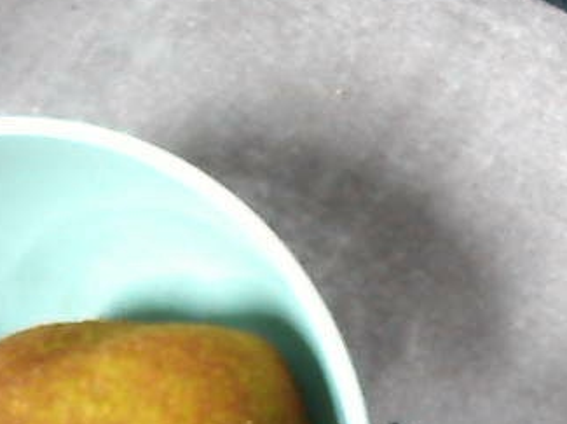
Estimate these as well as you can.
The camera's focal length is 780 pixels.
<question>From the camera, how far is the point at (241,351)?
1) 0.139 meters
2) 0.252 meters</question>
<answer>1</answer>
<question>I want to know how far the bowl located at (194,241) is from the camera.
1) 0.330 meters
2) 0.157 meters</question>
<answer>2</answer>
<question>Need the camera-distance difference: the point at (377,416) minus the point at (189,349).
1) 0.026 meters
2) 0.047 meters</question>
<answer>1</answer>
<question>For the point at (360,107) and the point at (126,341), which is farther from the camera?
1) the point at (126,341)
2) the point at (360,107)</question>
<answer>2</answer>
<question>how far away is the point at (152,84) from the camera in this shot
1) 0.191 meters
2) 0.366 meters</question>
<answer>1</answer>
